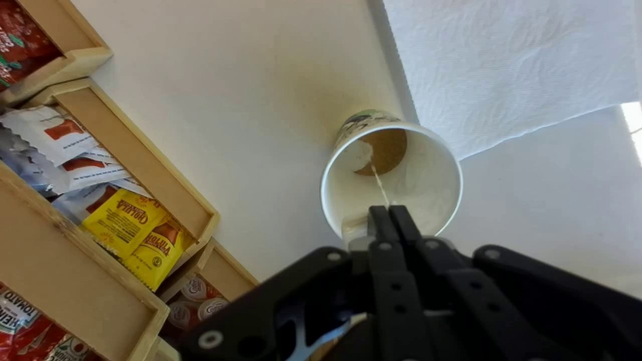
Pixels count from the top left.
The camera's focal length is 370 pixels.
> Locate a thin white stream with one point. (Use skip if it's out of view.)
[380, 184]
